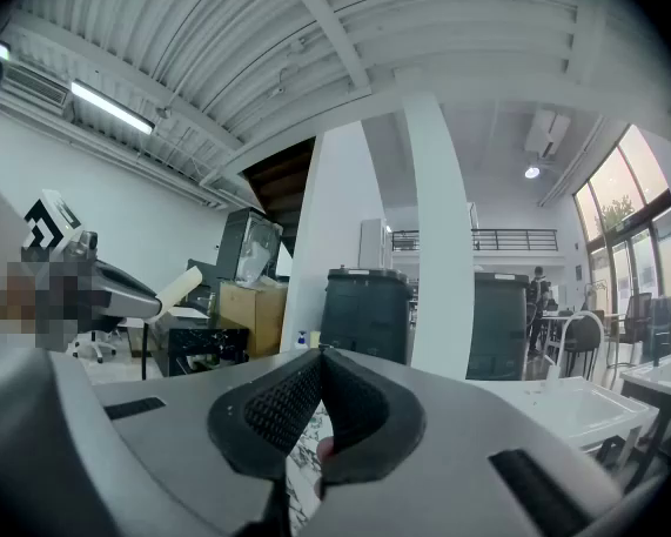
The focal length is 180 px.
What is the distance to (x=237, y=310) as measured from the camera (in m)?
1.155

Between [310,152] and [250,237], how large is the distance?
1.236 meters

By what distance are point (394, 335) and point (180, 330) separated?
3.876 ft

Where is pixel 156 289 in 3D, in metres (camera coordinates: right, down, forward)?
(-3.206, 0.413, 2.316)

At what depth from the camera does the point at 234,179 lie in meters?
2.407

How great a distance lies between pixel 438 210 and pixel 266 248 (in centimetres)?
188.3

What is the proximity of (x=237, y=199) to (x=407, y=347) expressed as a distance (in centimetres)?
354.3

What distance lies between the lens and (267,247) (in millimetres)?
2082

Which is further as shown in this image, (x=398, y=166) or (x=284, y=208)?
(x=398, y=166)

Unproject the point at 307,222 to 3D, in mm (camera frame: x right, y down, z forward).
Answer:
(-215, -354, 1326)

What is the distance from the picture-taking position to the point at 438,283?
64.6cm

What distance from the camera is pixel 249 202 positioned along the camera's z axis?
3.203 metres

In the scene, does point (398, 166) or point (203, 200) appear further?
point (398, 166)

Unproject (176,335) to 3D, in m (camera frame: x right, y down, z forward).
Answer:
(-0.793, 0.349, 0.673)

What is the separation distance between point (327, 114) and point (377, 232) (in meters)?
1.493

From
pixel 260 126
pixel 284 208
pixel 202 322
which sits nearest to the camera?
pixel 202 322

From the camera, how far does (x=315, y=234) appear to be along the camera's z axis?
139.6 centimetres

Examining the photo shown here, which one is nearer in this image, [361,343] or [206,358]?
[361,343]

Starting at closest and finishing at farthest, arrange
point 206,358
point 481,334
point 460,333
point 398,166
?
1. point 460,333
2. point 481,334
3. point 206,358
4. point 398,166

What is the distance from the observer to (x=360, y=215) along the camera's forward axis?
239.5cm

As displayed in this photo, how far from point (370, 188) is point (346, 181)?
1167 millimetres

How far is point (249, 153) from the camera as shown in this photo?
180.4cm

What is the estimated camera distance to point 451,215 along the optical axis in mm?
663
